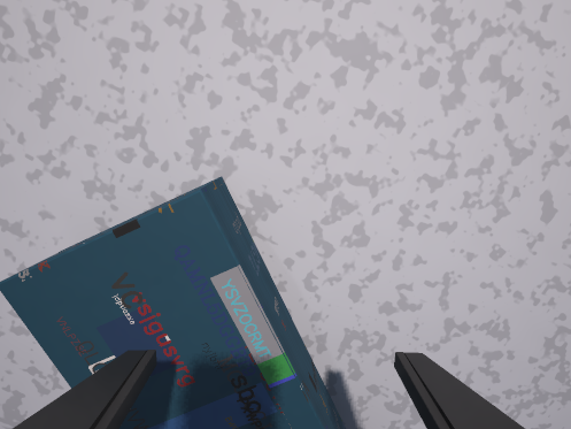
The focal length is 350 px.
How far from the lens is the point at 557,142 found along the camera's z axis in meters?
0.167

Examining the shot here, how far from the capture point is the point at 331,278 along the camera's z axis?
17.8 centimetres

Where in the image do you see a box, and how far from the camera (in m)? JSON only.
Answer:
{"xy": [215, 368], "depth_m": 0.132}

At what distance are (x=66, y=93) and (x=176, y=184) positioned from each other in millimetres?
59

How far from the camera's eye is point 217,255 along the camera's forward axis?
0.123m

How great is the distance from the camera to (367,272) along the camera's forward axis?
0.583 feet

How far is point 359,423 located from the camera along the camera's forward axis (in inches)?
7.71

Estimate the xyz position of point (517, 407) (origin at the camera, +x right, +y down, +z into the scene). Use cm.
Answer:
(13.5, 11.2, 19.6)

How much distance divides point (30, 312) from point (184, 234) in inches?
2.52

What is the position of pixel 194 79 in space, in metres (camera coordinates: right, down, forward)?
(-0.039, -0.058, 0.158)

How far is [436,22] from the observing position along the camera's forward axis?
15.6 centimetres

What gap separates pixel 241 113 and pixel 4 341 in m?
0.169

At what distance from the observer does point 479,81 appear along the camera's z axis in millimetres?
161

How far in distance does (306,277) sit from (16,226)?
14.1 centimetres

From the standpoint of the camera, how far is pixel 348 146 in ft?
0.543
